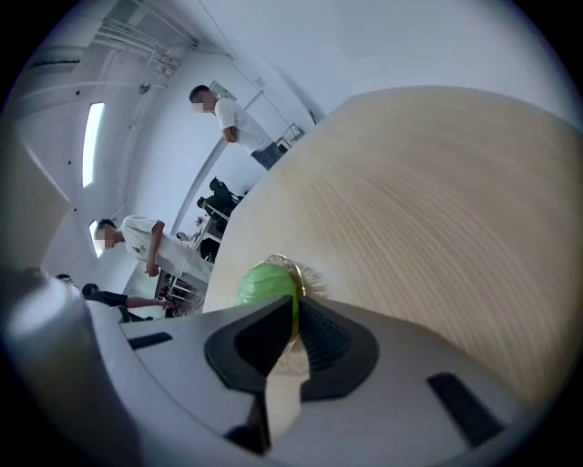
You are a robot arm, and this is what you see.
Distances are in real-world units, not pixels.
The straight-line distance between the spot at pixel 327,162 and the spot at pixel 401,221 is 0.256 m.
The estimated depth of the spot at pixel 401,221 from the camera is 0.139 m.
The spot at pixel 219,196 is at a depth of 2.220 m.
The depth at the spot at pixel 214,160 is 2.321 m.
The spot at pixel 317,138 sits 0.482 m from the camera.
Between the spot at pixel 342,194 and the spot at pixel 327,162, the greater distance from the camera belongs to the spot at pixel 327,162.
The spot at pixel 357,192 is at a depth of 0.211 m.
